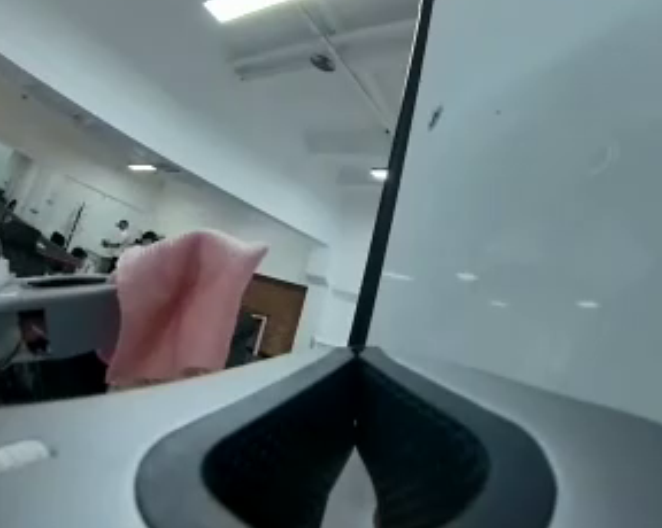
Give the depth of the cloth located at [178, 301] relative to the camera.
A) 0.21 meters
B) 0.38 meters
A)
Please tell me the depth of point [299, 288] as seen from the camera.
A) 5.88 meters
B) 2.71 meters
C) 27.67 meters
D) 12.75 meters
A)
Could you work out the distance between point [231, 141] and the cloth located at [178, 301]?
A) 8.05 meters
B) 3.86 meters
B)
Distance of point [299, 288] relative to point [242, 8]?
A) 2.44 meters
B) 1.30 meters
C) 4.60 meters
C)
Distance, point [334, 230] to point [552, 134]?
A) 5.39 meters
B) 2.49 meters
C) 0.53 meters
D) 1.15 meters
A)
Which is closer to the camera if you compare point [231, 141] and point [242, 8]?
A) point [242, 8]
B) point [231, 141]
A)
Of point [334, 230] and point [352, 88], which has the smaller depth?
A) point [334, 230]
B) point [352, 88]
B)
